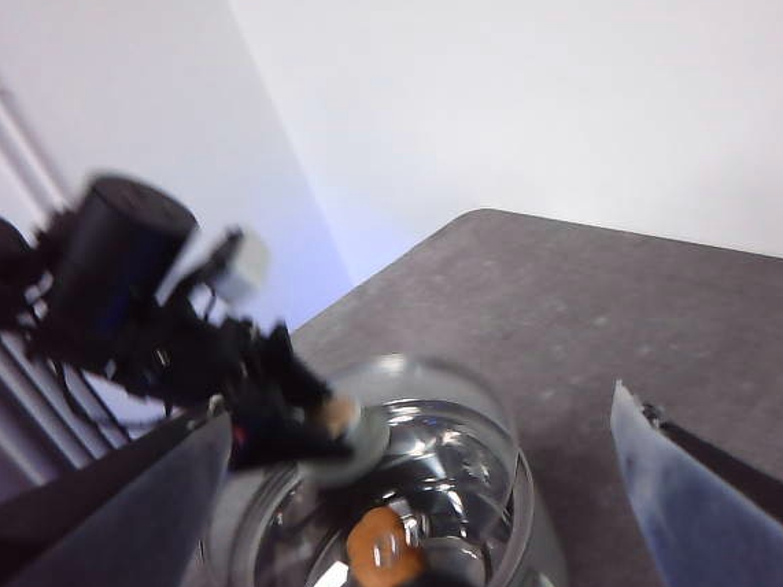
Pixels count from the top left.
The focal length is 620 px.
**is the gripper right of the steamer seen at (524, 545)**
no

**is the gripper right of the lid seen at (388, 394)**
yes

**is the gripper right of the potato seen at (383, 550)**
yes

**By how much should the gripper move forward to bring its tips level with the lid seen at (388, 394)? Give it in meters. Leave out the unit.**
0.354

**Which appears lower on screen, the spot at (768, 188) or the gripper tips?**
the gripper tips

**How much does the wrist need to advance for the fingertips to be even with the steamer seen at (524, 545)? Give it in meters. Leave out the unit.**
0.197

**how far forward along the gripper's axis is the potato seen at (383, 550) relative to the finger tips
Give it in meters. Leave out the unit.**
0.254

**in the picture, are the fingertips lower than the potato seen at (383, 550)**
no

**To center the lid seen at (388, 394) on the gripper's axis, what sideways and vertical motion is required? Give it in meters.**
0.031 left / 0.203 down

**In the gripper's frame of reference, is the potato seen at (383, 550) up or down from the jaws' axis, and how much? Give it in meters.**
0.280 down

